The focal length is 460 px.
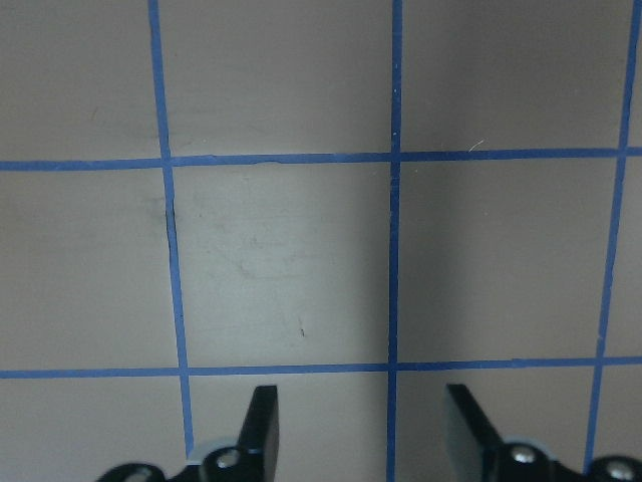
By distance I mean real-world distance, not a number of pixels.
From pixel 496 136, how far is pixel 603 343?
0.273 metres

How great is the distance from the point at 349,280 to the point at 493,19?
1.002 ft

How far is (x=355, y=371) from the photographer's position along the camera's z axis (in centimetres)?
53.7

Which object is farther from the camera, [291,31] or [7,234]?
[7,234]

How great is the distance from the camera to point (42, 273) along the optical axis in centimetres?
51.0

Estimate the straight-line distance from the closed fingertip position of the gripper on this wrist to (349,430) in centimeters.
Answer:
42.6

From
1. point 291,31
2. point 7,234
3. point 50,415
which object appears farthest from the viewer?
point 50,415

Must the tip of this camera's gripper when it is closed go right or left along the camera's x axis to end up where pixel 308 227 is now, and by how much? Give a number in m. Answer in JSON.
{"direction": "left", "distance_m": 0.030}

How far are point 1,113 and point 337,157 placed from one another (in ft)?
1.148

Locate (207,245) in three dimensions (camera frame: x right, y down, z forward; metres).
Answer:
(-0.129, 0.006, 0.506)

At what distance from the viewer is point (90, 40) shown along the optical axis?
1.520ft

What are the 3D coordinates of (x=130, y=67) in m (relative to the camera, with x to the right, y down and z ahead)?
(-0.197, -0.174, 0.469)

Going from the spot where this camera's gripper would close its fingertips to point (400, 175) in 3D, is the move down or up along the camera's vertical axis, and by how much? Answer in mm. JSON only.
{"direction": "up", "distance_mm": 127}

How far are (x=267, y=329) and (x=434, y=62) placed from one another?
337 millimetres

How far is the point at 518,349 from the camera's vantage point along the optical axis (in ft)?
1.752

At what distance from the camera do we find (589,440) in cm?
55.8

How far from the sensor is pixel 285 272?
20.19 inches

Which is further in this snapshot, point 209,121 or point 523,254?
point 523,254

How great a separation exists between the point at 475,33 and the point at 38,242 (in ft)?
1.673

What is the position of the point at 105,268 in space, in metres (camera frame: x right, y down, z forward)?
(-0.241, 0.031, 0.509)

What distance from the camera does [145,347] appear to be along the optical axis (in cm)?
52.8

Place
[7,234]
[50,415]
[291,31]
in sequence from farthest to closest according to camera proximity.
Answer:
[50,415] > [7,234] > [291,31]

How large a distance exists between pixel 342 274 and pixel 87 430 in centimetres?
35.6

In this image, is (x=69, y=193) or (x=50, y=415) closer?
(x=69, y=193)

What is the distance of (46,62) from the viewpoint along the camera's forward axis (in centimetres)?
46.7

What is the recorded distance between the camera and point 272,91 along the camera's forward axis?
1.558ft

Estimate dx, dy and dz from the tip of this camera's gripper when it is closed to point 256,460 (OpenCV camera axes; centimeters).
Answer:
(-2.9, -0.4, -4.5)
